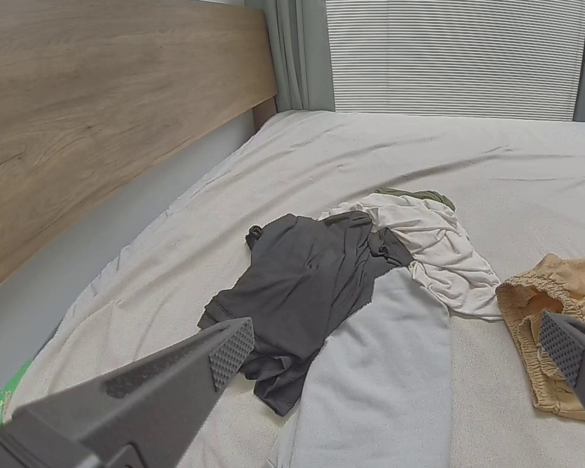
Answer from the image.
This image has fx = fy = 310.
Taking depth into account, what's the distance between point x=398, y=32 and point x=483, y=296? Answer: 51.1 inches
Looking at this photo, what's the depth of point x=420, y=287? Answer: 16.4 inches
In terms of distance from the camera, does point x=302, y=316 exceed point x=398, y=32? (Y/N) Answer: N
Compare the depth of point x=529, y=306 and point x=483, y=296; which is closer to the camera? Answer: Point x=529, y=306
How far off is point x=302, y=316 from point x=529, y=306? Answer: 11.9 inches
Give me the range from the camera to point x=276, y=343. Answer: 14.7 inches
